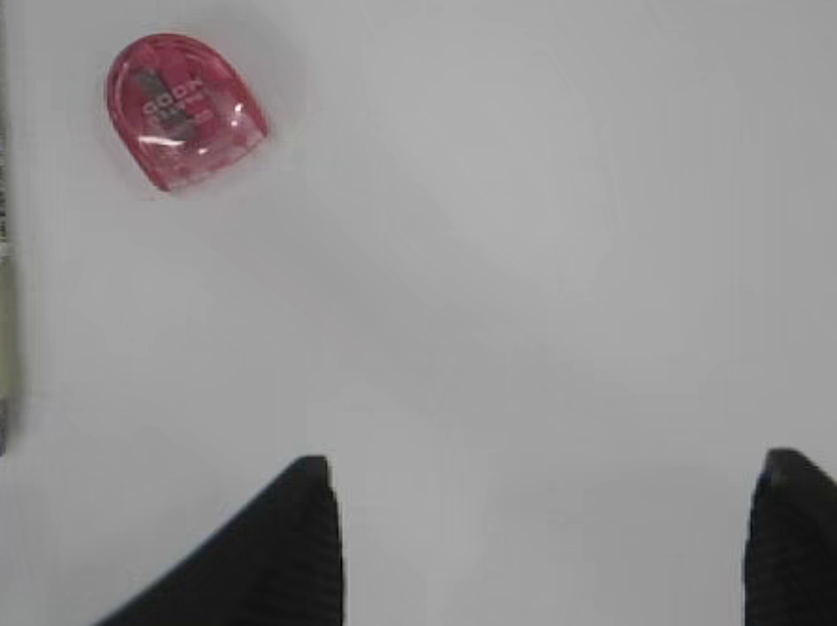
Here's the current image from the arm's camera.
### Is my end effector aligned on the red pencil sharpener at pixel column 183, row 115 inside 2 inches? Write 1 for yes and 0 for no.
0

